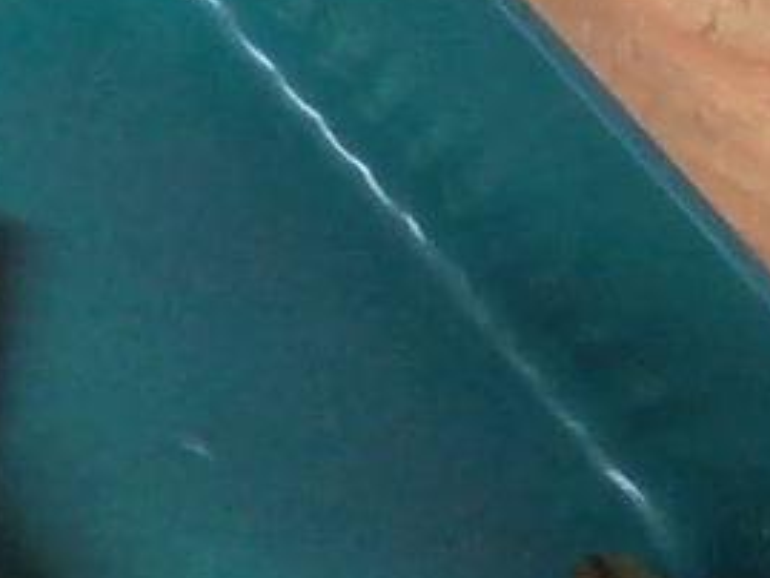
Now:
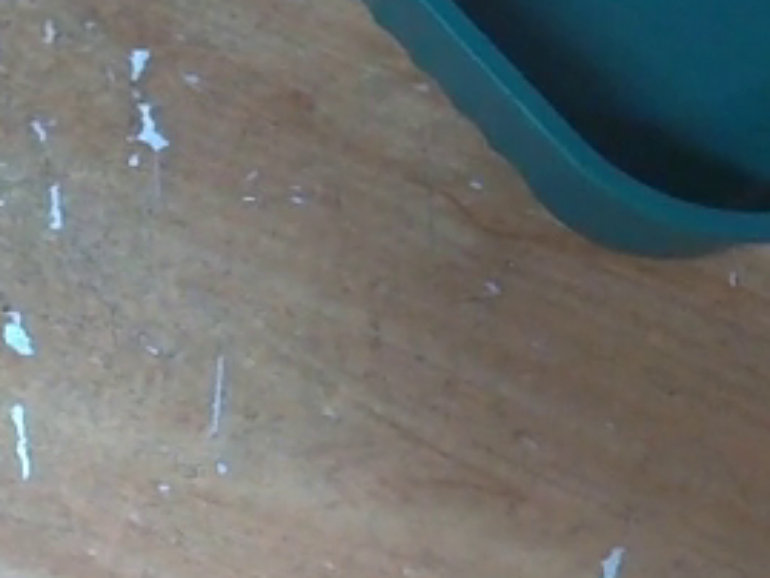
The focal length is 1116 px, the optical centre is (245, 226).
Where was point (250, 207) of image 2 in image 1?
out of view
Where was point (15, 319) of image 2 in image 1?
out of view
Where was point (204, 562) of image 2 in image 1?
out of view
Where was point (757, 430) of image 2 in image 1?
out of view
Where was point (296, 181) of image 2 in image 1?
out of view
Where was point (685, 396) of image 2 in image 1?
out of view
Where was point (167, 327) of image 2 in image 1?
out of view
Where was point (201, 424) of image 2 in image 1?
out of view
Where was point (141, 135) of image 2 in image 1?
out of view
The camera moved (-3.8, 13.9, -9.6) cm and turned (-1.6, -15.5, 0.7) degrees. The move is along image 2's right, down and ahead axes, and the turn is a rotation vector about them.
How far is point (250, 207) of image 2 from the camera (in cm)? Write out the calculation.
In image 1: out of view, so can't triangulate
Depth by eye ≈ 29.7 cm
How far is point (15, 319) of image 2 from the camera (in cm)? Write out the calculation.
In image 1: out of view, so can't triangulate
Depth by eye ≈ 29.1 cm
